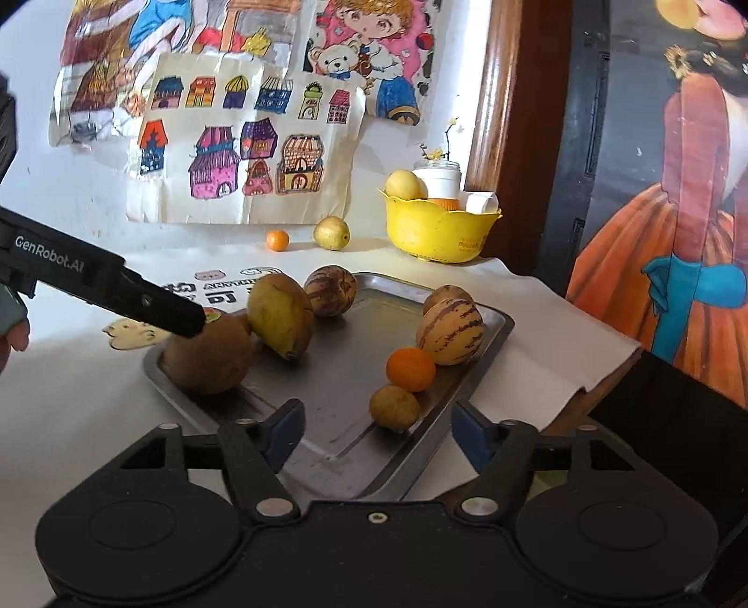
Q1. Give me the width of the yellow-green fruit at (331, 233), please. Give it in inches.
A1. 2.4 inches

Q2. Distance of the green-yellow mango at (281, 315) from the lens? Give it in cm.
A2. 24.4 centimetres

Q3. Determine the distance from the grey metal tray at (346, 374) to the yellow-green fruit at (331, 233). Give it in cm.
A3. 32.7 centimetres

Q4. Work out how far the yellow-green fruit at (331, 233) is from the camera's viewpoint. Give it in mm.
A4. 524 millimetres

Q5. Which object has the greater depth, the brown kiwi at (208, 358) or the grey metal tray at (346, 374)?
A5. the grey metal tray

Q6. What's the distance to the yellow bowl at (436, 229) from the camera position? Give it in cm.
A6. 51.0 centimetres

